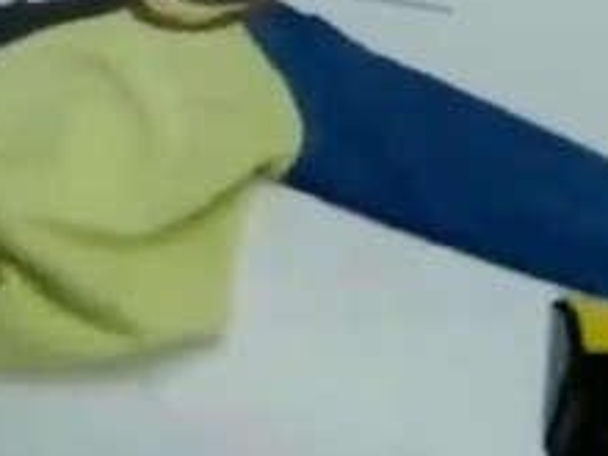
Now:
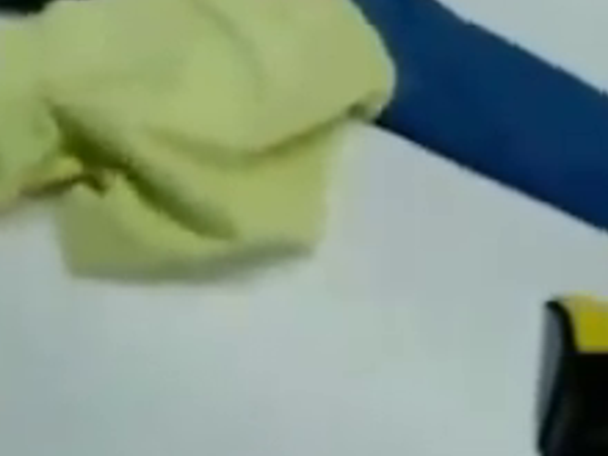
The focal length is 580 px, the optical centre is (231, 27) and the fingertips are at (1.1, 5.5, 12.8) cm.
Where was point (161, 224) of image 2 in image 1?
[59, 318]
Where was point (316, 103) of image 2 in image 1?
[215, 169]
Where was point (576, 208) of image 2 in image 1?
[507, 257]
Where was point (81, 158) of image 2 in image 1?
out of view
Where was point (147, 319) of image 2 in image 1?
[54, 416]
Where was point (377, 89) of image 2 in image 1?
[283, 144]
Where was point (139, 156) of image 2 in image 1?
[28, 250]
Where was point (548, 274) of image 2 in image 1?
[489, 330]
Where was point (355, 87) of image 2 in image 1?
[258, 144]
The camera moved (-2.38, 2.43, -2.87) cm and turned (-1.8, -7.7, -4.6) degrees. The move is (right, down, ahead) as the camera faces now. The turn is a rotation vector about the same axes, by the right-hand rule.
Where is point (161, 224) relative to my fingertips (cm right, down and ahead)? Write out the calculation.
Same point in image 1: (59, 318)
Lens distortion: too large to triangulate
Estimated depth ≈ 29.1 cm
Right of the camera ≈ -3.7 cm
Down from the camera ≈ 10.4 cm
From the fingertips = (right, down, depth) − fingertips = (-3.7, 10.4, 29.1) − (1.1, 5.5, 12.8) = (-4.8, 4.9, 16.3) cm
Between the fingers? no
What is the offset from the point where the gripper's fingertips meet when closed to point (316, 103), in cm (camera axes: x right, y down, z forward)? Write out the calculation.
Same point in image 1: (215, 169)
Lens distortion: small
Without the rotation = (215, 169) rotated by (1.8, 7.7, 4.6) degrees = (282, 152)
Disparity in y = 152 − 103 = 49 px
Pixels from centre = 152 − 27 = 125 px
Depth = (focal length × move down − pixels from centre × move ahead) ÷ disparity = (580 × 2.43 − 125 × (-2.87)) ÷ 49 = (1409.4 − (-358.75)) ÷ 49 = 1768.15 ÷ 49 = 36.1 cm
Right of the camera = (x − centre x) × depth ÷ focal length = (316 − 231) × 36.1 ÷ 580 = 5.3 cm
Down from the camera = (y − centre y) × depth ÷ focal length = (103 − 27) × 36.1 ÷ 580 = 4.7 cm
From the fingertips = (right, down, depth) − fingertips = (5.3, 4.7, 36.1) − (1.1, 5.5, 12.8) = (4.2, -0.8, 23.3) cm
Between the fingers? no
